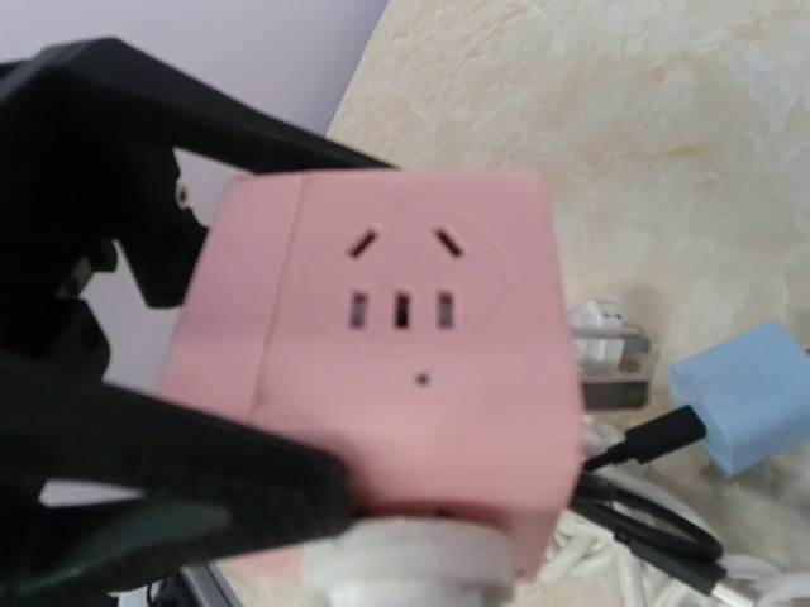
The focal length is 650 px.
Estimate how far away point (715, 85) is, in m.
0.291
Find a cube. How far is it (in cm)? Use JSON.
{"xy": [394, 329], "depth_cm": 8.8}
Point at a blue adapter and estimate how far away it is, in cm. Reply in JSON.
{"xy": [741, 398], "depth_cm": 19.4}
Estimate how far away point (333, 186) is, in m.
0.110
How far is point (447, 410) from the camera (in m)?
0.079
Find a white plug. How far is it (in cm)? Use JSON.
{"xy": [405, 562], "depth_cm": 8.0}
